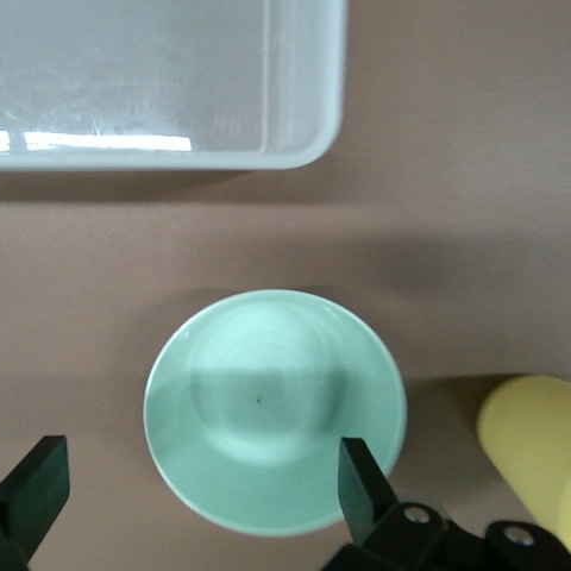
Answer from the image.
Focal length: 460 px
What's the move from fingertips to the mint-green bowl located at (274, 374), per gripper axis?
A. right by 3.3 centimeters; up by 0.9 centimeters; forward by 8.7 centimeters B. left by 3.3 centimeters; up by 0.9 centimeters; forward by 8.7 centimeters
Answer: A. right by 3.3 centimeters; up by 0.9 centimeters; forward by 8.7 centimeters
What's the depth to the yellow cup?
A. 39.7 centimeters B. 20.5 centimeters
Answer: B. 20.5 centimeters
How far is the yellow cup laterally from where the fingertips are?
A. left by 14.9 centimeters B. right by 14.9 centimeters
Answer: B. right by 14.9 centimeters
